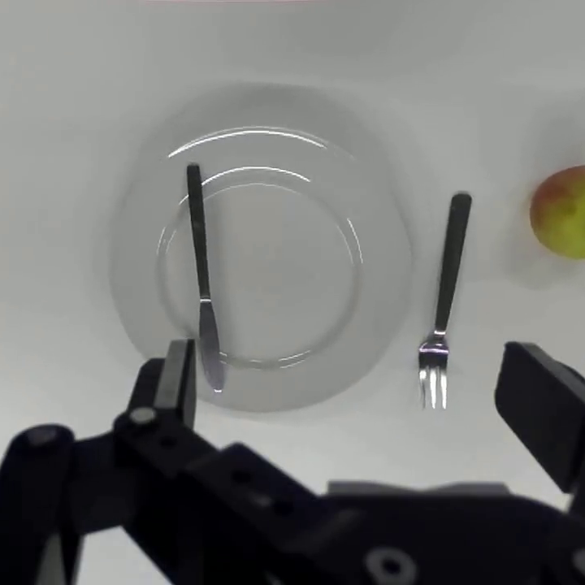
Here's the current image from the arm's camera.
### Need the closer of the red-green apple and the silver knife to the camera.
The red-green apple

### Ignore everything else; how wide is the white plate at (x=309, y=250) in inches? Round it.
10 in

